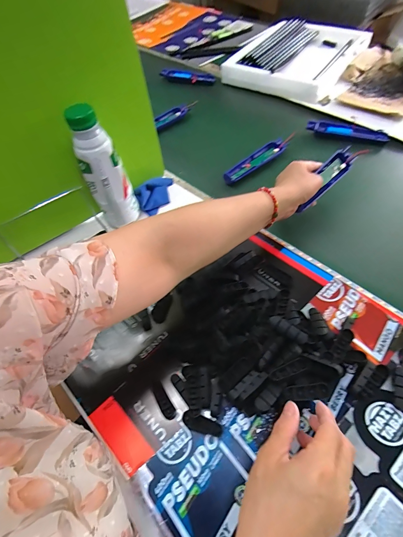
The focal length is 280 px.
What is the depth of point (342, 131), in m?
0.632
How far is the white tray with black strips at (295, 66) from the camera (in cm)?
83.0
